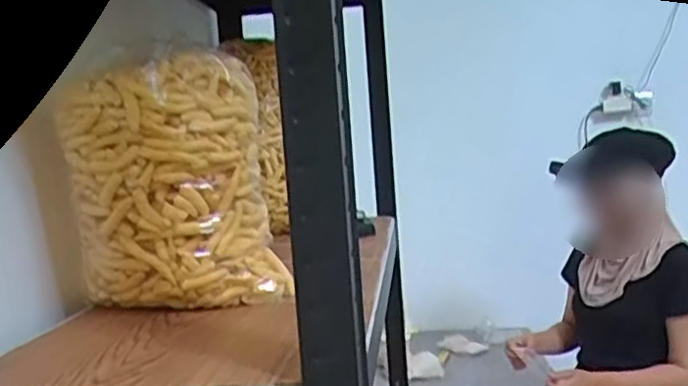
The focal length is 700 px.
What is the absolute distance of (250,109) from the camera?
654 millimetres

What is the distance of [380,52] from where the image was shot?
3.601 feet

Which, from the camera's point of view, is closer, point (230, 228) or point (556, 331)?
point (230, 228)

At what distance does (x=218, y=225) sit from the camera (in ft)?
2.044

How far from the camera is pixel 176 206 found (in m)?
0.610

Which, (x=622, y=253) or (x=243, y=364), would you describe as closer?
(x=243, y=364)

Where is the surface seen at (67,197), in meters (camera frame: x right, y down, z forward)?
(-0.257, 0.004, 0.652)

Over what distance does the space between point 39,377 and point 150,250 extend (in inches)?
6.39

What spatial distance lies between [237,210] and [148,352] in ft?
0.541

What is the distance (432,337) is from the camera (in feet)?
6.515

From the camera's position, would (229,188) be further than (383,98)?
No

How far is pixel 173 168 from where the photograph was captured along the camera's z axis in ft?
2.028

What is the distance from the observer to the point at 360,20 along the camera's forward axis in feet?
3.667

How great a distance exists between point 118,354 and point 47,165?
0.215 m

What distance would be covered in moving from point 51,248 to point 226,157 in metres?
0.196

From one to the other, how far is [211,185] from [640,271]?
109.8cm

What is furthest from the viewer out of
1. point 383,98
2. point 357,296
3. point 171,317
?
point 383,98

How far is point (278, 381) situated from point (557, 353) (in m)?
1.227

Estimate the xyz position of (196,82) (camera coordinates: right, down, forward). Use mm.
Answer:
(-134, -100, 639)

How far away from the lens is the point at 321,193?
1.403 feet

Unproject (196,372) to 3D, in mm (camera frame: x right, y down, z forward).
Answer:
(-98, 119, 466)

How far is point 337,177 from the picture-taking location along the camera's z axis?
0.427 metres

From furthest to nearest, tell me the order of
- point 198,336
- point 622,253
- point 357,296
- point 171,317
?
point 622,253
point 171,317
point 198,336
point 357,296
